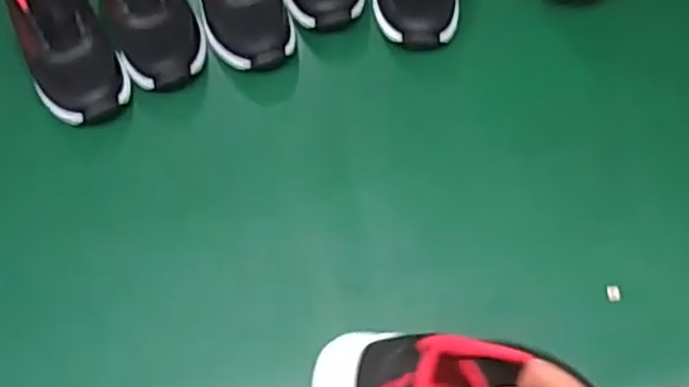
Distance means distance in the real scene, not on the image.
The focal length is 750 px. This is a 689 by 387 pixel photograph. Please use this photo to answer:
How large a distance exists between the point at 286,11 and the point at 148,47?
0.165 m

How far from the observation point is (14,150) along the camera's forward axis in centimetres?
86.3

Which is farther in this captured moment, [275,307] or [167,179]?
[167,179]

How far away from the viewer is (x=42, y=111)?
87.5cm

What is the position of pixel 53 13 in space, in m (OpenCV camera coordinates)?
(-0.332, -0.206, 0.840)

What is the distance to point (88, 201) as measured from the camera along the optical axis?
833 mm

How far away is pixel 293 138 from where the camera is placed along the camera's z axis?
0.846m

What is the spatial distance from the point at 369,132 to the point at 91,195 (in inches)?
12.56

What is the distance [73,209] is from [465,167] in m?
0.432

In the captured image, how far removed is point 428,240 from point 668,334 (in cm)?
24.5

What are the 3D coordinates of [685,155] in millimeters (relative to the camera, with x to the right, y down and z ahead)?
(351, -41, 775)

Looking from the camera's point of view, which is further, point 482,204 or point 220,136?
point 220,136

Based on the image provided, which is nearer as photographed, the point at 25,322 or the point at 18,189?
the point at 25,322

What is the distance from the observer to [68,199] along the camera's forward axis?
2.736ft

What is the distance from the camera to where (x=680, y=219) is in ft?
2.406

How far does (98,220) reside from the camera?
823 mm

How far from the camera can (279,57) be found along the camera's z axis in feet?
2.827

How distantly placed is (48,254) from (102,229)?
2.39 inches

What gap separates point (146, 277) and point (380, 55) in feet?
1.182

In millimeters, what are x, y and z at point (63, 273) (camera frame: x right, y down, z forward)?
(-296, 83, 789)

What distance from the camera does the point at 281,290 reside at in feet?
2.504
